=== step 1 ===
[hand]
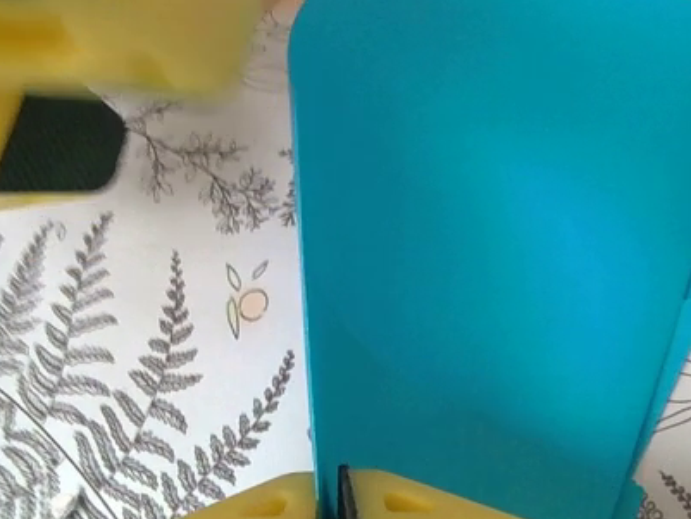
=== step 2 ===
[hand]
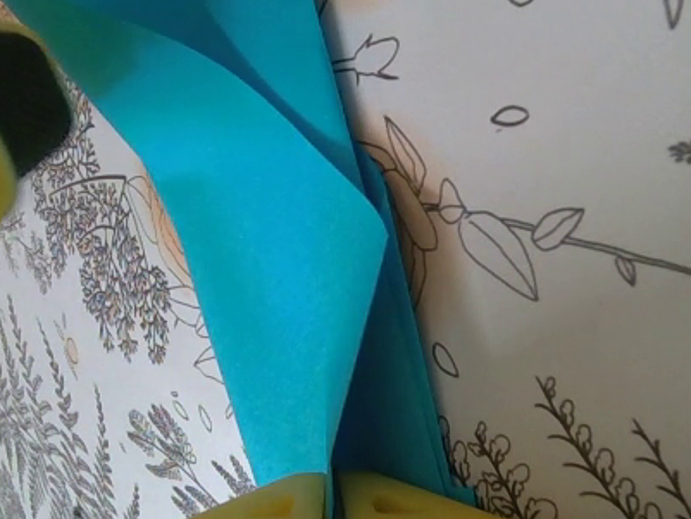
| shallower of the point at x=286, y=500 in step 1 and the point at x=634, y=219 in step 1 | the point at x=286, y=500 in step 1 |
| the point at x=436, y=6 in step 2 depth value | 7.3 cm |
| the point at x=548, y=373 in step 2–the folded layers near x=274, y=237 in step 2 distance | 4.5 cm |
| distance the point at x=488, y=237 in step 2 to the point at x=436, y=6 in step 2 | 2.6 cm |
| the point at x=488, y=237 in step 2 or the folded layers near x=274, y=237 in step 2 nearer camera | the point at x=488, y=237 in step 2 |
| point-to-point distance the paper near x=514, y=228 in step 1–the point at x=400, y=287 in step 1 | 2.5 cm |
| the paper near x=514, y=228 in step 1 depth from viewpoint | 13.0 cm |
